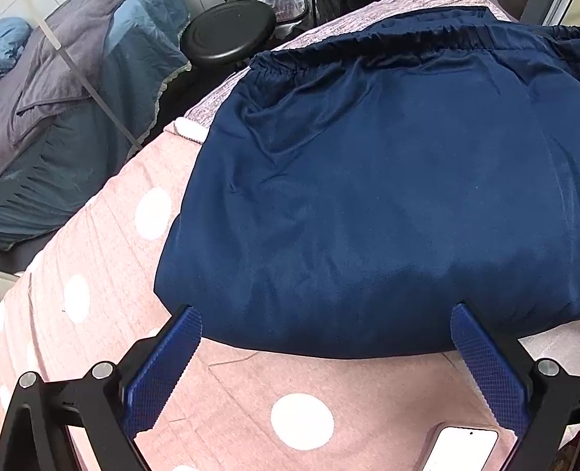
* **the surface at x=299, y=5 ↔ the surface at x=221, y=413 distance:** 128.5 cm
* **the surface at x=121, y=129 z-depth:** 74.7 cm
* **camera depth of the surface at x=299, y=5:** 97.6 cm
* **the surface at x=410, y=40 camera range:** 24.1 cm
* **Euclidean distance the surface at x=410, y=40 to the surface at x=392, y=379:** 34.1 cm
